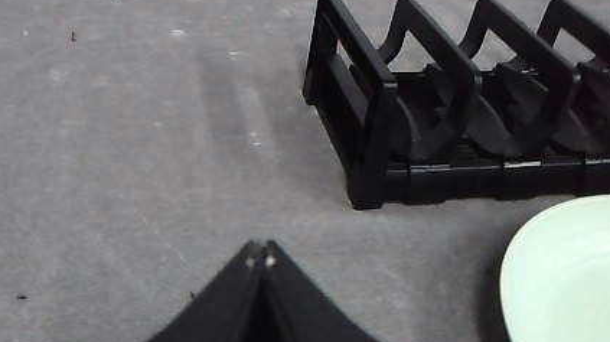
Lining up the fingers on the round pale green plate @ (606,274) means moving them 17.0 cm to the right and 10.8 cm down.
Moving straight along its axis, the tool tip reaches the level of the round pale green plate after 16.4 cm.
